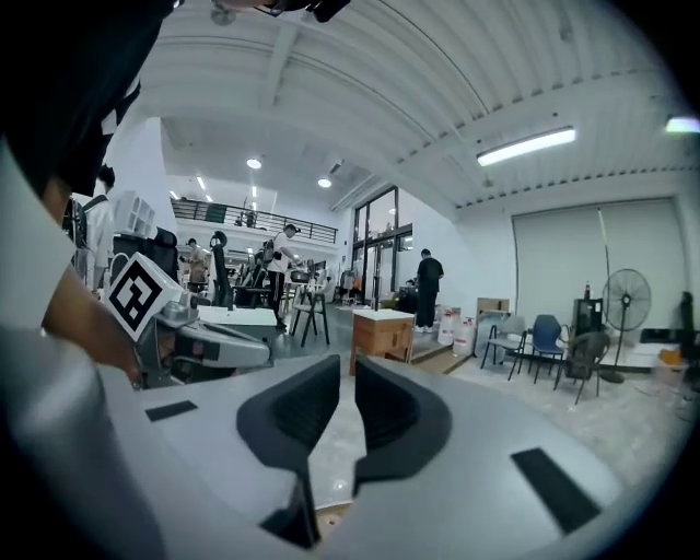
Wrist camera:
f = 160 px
Does the spot at <376, 126> lie farther from the camera than the spot at <430, 162>? Yes or no?

no

Is the distance from the camera to the spot at <415, 296> smaller than the distance from the camera to the spot at <267, 224>? Yes or no?

yes

From the camera, how far is the spot at <378, 254>? Use metres.

Somewhere near 5.77 meters.

Quick check: how far is the spot at <430, 162> from the spot at <378, 254>? Use metres.

It's about 4.07 meters.

Compute the depth of the spot at <366, 290> in camera coordinates. Use metres.

Roughly 6.19 meters.

Taking 2 meters as the threshold, is the spot at <408, 300> beyond it from the camera? Yes or no?

yes

Measure the straight-line distance from the spot at <267, 224> to the spot at <415, 296>. Use metres.

It comes to 7.06 meters.

